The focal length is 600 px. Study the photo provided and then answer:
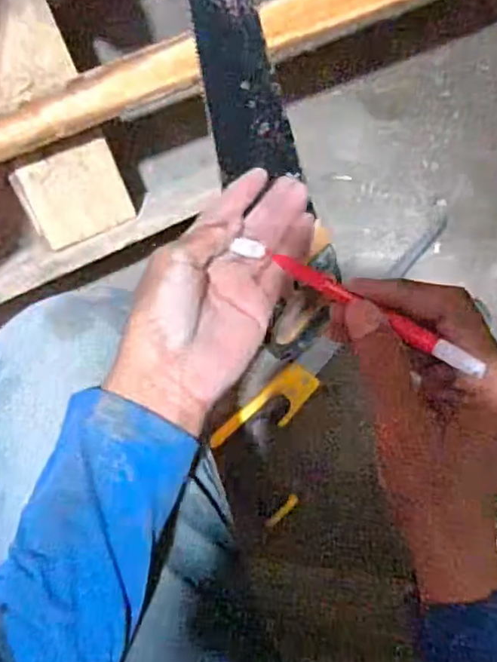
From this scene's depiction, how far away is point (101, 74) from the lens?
48.2cm

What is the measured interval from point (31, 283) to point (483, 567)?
1.392 feet

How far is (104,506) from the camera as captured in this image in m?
0.315

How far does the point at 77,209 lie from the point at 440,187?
433 millimetres

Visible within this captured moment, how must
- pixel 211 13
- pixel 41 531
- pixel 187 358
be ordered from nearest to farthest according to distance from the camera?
pixel 41 531 → pixel 187 358 → pixel 211 13

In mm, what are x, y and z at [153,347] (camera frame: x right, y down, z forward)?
(-52, 8, 331)

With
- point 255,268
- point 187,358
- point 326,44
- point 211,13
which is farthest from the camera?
point 326,44

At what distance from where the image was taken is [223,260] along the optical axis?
0.389m

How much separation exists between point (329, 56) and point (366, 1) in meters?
0.183

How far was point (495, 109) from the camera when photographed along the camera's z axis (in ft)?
2.355

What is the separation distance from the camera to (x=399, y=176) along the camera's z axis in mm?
717

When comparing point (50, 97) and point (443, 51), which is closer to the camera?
point (50, 97)

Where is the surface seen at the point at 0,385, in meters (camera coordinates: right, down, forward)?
(-0.166, 0.036, 0.408)

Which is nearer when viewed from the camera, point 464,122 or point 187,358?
point 187,358

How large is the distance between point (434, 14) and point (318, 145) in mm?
209

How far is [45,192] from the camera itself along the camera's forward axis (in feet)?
1.780

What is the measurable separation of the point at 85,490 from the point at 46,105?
1.053 ft

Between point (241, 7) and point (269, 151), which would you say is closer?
point (241, 7)

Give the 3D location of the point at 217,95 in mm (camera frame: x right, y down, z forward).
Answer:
(-26, -198, 492)

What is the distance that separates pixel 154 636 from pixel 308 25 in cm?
47.2

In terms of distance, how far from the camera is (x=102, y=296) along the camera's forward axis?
1.376 feet

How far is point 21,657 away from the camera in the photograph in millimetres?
294

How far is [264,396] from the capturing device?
2.260ft
